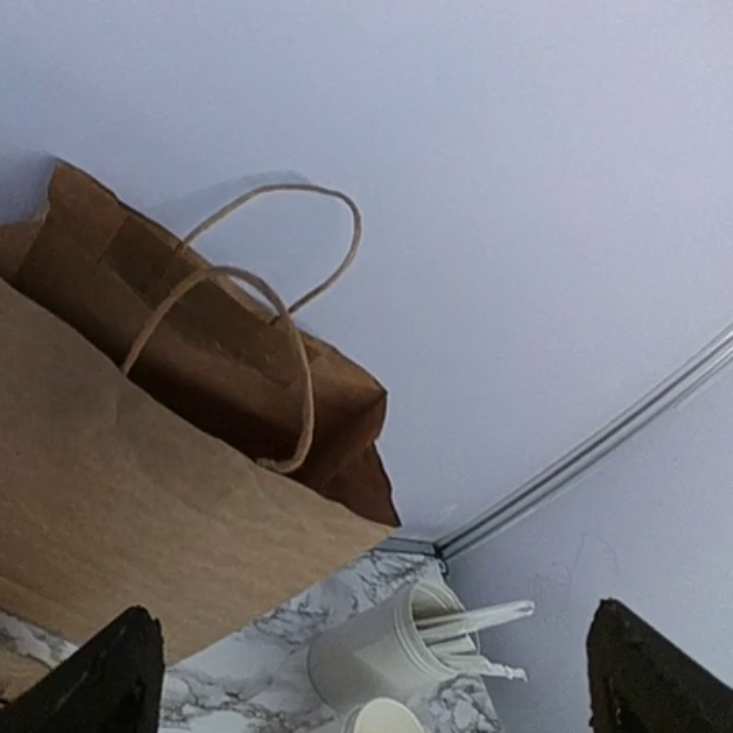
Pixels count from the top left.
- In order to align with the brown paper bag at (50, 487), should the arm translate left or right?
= left
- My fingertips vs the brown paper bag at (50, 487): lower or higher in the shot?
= Lower.
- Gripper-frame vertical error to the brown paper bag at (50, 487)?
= 80 mm down.
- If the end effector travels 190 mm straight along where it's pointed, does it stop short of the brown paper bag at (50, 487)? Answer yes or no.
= No.
